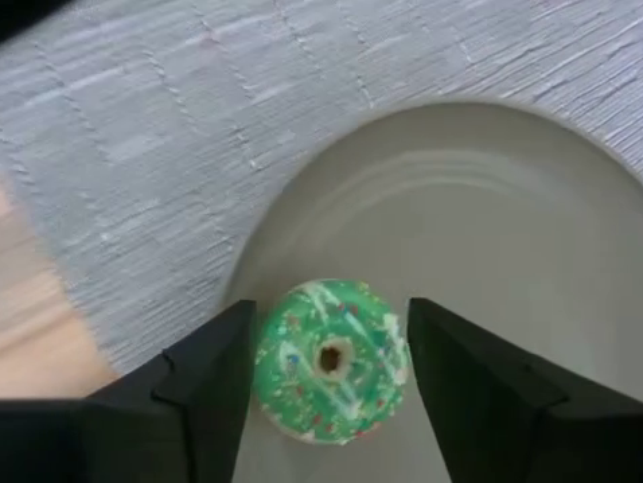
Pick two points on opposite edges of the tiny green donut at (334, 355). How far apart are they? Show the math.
Actual span: about 4.8 cm
Edges: (332, 280), (332, 443)
Span in pixels = 443 - 280 = 163 px
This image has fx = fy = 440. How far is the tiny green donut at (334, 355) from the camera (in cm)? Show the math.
Distance = focal length * actual span / span in pixels = 440 * 4.8 / 163 = 13.0 cm
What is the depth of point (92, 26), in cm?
15.0
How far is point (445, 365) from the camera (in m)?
0.085
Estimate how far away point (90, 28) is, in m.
0.150
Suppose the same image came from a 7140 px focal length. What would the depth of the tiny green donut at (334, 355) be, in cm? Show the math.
Distance = focal length * actual span / span in pixels = 7140 * 4.8 / 163 = 210.3 cm
